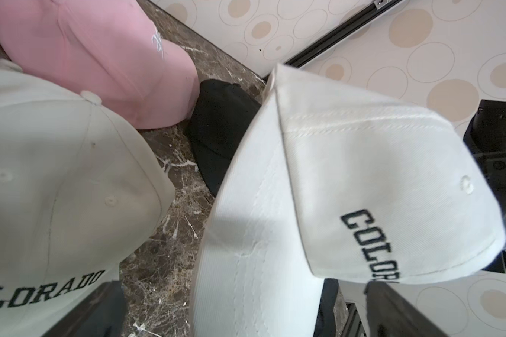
### If the camera image is displayed rotated a half-turn, which side, left or right, would the cream-white cap lettered COLORADO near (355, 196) be on relative to the black cap near (224, 111)?
left

### Under the rule 'ignore the black cap near (224, 111) unless it is the farther of it and the cream-white cap lettered COLORADO from the lens', is the black cap near (224, 111) ignored?
no

### First claim: the cream-white cap lettered COLORADO is closer to the camera than the black cap near (224, 111). Second claim: the black cap near (224, 111) is closer to the camera than the cream-white cap lettered COLORADO. Which should be accepted, the second claim or the first claim?
the first claim

### If the image is revealed gradually from the bottom up, which of the cream-white cap lettered COLORADO or the black cap near (224, 111) appears last?
the black cap

### Seen from the camera, is the motion right or left when the hand shifts sideways from where the black cap near (224, 111) is to where the cream-white cap lettered COLORADO is?
right

### In OpenGL-style texture coordinates with v = 0 at the bottom of the image, which has the greater v, the black cap near (224, 111) or the cream-white cap lettered COLORADO?
the black cap

